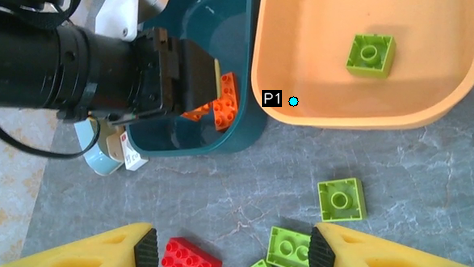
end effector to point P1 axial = 220 millimetres
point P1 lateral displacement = right: 60 millimetres
